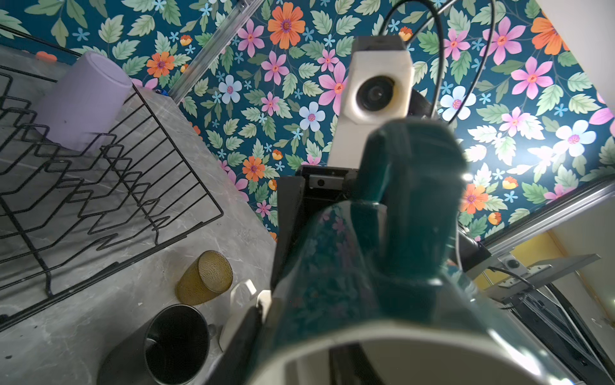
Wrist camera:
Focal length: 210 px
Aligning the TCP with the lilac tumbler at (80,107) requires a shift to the left.
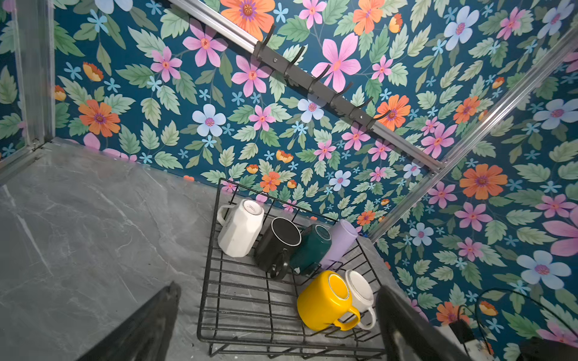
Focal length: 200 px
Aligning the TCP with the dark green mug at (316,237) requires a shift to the right.
